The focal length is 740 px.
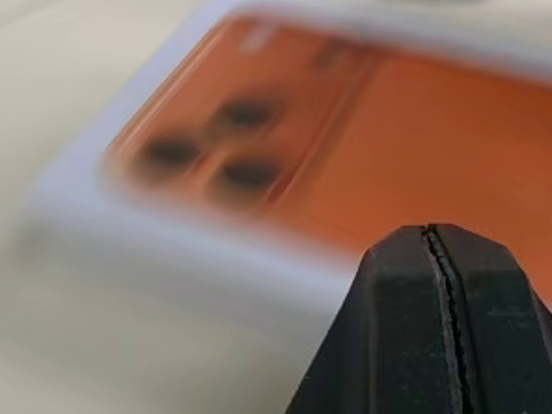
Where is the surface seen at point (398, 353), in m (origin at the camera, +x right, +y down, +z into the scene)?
(0.011, 0.013, 0.065)

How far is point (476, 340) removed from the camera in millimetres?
66

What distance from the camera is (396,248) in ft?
0.267

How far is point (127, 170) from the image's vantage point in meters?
0.172

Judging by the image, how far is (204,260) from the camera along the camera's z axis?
154 mm

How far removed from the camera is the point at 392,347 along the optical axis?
0.214 ft

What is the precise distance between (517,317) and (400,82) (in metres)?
0.136

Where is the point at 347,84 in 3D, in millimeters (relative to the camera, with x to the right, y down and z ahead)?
(19, -32, 196)

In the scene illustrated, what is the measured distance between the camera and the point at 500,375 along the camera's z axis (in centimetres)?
6.3

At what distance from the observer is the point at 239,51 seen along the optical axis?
0.677 ft

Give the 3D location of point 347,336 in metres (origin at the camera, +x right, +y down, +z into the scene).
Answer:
(0.007, 0.012, 0.070)

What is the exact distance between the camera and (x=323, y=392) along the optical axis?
2.59 inches

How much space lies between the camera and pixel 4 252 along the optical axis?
181mm

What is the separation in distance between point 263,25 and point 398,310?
16.0 centimetres
